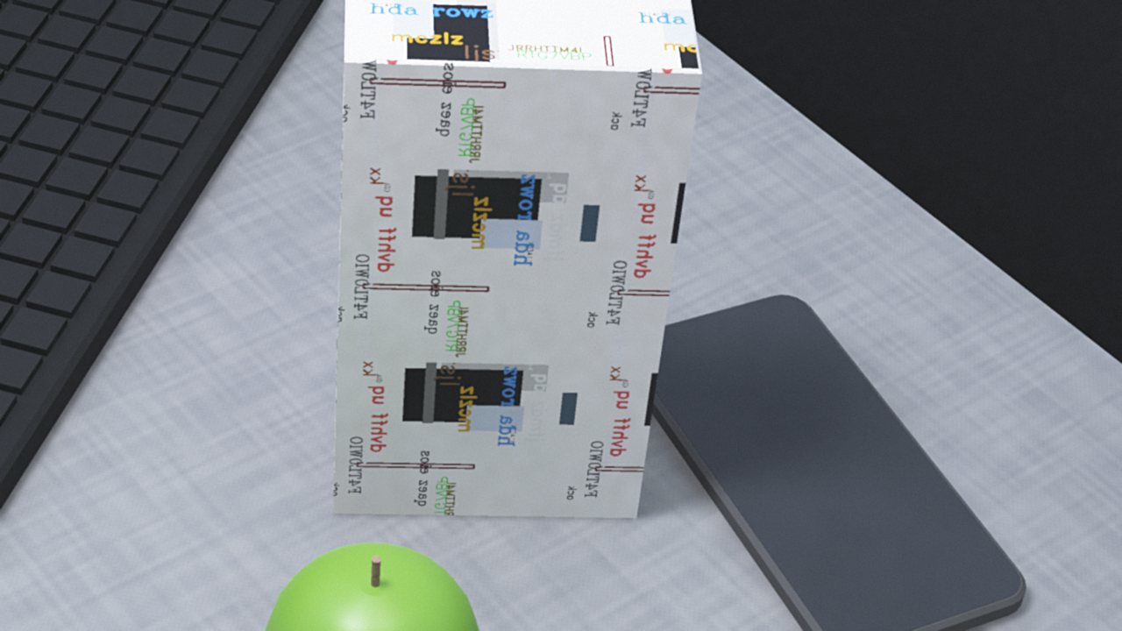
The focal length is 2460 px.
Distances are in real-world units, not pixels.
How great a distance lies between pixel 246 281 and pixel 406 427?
12.7 cm

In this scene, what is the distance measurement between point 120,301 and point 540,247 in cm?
18.6

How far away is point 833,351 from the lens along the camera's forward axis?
2.733ft

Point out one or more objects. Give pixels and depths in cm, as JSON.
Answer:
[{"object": "phone", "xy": [824, 477], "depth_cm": 78.9}]

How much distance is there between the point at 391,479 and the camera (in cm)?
76.2

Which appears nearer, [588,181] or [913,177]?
[588,181]

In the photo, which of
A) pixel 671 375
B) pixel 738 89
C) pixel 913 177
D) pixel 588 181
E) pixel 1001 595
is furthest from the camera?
pixel 913 177

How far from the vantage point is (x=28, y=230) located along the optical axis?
32.78 inches

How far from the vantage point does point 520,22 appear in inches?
26.40

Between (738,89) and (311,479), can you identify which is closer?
(311,479)

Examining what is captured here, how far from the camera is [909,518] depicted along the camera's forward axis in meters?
0.779

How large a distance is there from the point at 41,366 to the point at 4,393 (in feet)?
0.061

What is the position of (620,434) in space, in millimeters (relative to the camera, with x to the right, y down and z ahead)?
(18, 36, 753)

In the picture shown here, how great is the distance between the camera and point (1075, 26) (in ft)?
4.087

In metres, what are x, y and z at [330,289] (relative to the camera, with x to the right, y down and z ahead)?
(-0.079, -0.009, 0.848)

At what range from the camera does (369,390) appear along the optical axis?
2.411 feet

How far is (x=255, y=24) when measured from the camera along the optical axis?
929mm

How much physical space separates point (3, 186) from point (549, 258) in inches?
9.45
